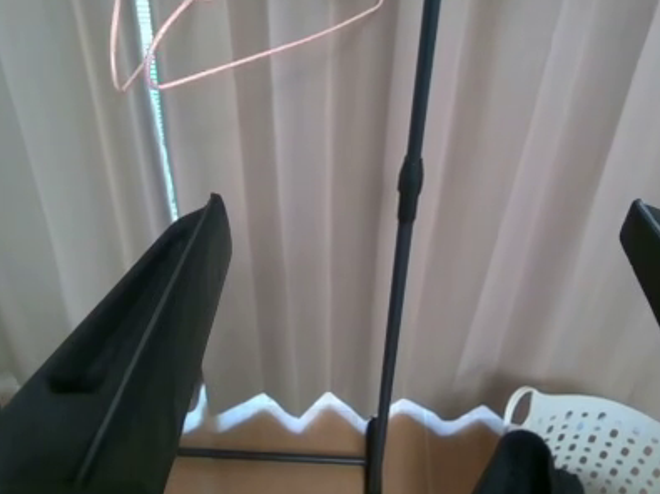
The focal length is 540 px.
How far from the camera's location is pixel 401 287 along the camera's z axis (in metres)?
0.85

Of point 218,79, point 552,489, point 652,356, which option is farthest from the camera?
point 652,356

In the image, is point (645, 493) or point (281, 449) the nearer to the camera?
point (645, 493)

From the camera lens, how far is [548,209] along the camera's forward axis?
102.4 cm

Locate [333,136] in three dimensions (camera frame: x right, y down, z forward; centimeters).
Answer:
(0.9, -20.0, 98.5)

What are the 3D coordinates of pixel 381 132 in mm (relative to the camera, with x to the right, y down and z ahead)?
(92, -198, 937)

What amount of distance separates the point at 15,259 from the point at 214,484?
0.65 metres

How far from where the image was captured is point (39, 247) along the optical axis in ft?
3.78

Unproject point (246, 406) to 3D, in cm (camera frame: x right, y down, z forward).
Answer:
(-21.0, 41.1, 142.9)

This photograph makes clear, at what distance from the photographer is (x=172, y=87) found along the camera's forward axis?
36.28 inches

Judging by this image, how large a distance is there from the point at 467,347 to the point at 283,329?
419mm

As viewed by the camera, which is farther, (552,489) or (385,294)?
(385,294)

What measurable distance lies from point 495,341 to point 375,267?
0.38 metres

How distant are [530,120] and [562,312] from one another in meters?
0.46

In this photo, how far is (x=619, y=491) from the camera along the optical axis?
44.34 inches

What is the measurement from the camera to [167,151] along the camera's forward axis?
3.249 ft

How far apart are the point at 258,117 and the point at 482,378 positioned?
843 millimetres

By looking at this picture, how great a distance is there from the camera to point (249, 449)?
134.7 centimetres

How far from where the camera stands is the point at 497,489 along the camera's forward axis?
0.87 metres

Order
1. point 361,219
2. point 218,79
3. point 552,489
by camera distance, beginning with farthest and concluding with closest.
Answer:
1. point 361,219
2. point 218,79
3. point 552,489

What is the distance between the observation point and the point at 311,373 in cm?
133.9

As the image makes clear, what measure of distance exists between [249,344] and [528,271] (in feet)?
2.17

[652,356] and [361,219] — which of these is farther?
[652,356]
